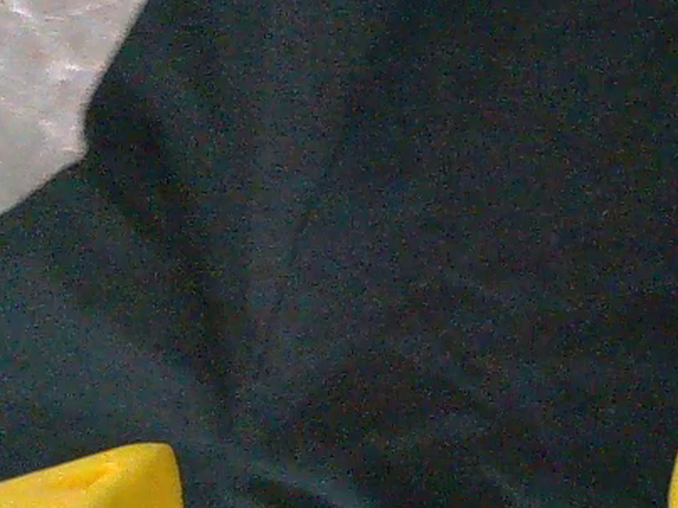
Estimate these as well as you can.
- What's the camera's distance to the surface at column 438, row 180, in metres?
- About 0.166 metres.
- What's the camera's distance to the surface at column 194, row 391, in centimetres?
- About 22.1 centimetres.
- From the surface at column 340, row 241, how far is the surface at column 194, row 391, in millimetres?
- About 76 millimetres.
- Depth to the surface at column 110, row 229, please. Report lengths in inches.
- About 8.8 inches.
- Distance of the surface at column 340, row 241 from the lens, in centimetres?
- About 18.5 centimetres.
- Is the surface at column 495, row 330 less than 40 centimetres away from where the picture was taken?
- Yes.
